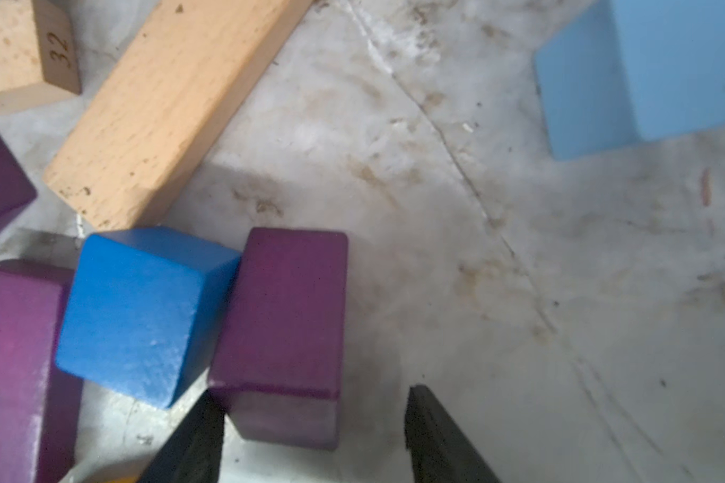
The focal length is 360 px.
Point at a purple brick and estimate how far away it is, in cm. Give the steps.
Location: (276, 365)
Edge pixels: (220, 334), (343, 341)
Apparent span = √((343 − 220)² + (341 − 334)²) = 123 px
Physical span ≈ 2.8 cm
Distance = focal length × physical span ÷ apparent span = 360 × 2.8 ÷ 123 = 8.2 cm
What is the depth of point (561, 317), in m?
0.097
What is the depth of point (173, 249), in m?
0.086
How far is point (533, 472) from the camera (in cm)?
9.7
